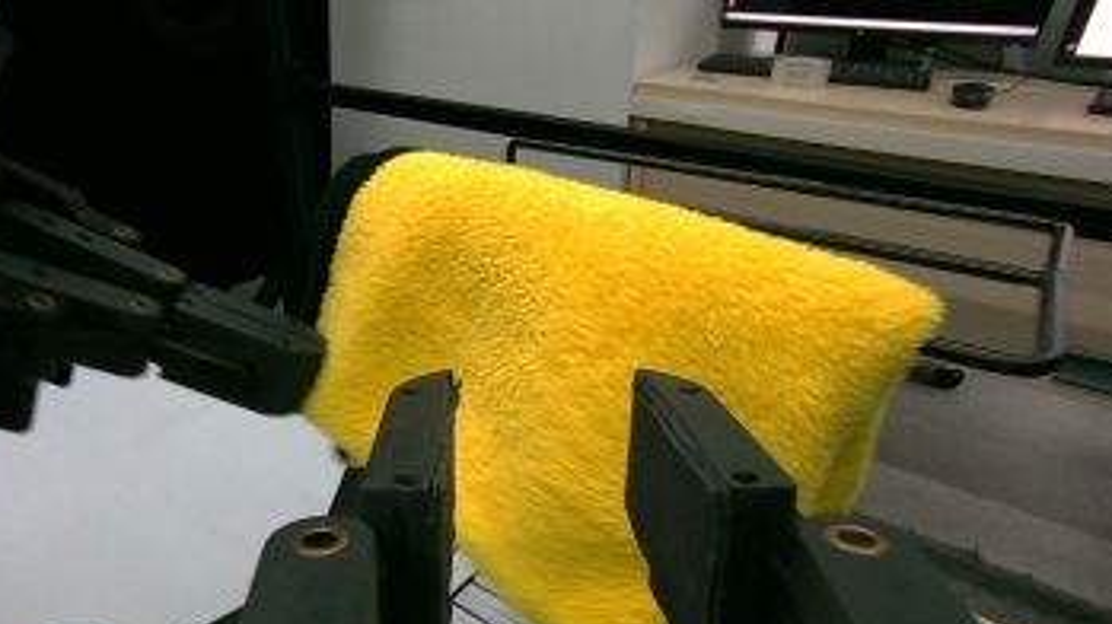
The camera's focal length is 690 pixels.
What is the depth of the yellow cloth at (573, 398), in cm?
15.0
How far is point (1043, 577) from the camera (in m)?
1.227
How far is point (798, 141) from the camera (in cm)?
119.0
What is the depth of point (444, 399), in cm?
9.8
